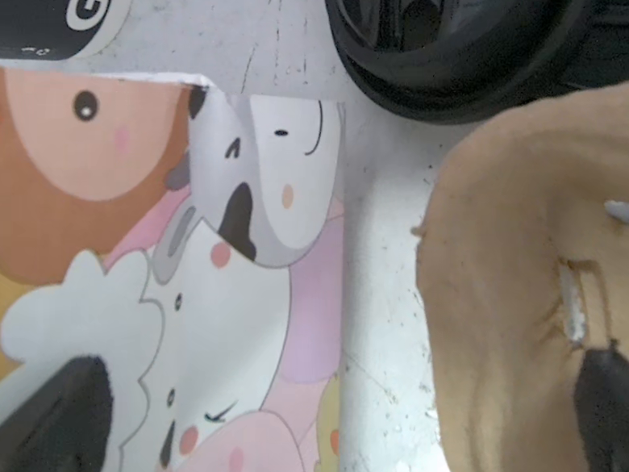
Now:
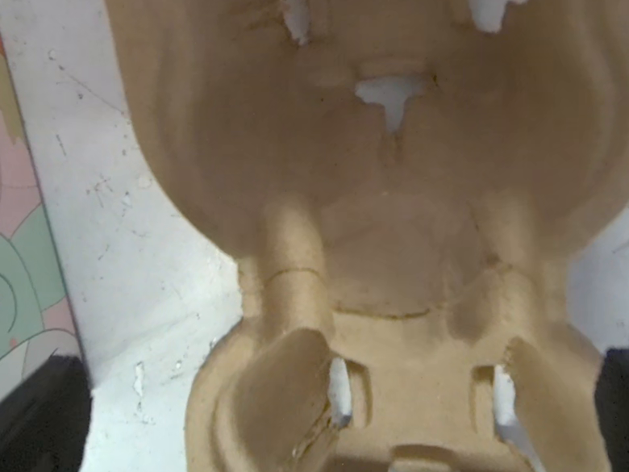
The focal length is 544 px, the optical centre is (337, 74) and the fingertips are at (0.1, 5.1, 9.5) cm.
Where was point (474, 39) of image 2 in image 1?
out of view
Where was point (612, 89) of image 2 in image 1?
out of view
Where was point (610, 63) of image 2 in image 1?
out of view
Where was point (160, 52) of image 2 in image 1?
[474, 373]
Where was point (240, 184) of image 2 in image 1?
out of view
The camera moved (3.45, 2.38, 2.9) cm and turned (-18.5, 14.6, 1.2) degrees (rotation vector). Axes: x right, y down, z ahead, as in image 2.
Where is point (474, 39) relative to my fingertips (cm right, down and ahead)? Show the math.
Match in image 1: out of view, so can't triangulate
Depth: about 13.3 cm
Right of the camera = (x - centre x) * depth / focal length = (474 - 337) * 13.3 / 544 = 3.3 cm
Down from the camera = (y - centre y) * depth / focal length = (39 - 74) * 13.3 / 544 = -0.9 cm
From the fingertips = (right, down, depth) - fingertips = (3.3, -0.9, 13.3) - (0.1, 5.1, 9.5) = (3.2, -6.0, 3.8) cm
Between the fingers? no
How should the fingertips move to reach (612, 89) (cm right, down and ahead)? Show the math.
Match in image 1: out of view, so can't triangulate
Depth: about 9.6 cm
Right of the camera = (x - centre x) * depth / focal length = (612 - 337) * 9.6 / 544 = 4.9 cm
Down from the camera = (y - centre y) * depth / focal length = (89 - 74) * 9.6 / 544 = 0.3 cm
From the fingertips = (right, down, depth) - fingertips = (4.9, 0.3, 9.6) - (0.1, 5.1, 9.5) = (4.8, -4.8, 0.1) cm
Between the fingers? no
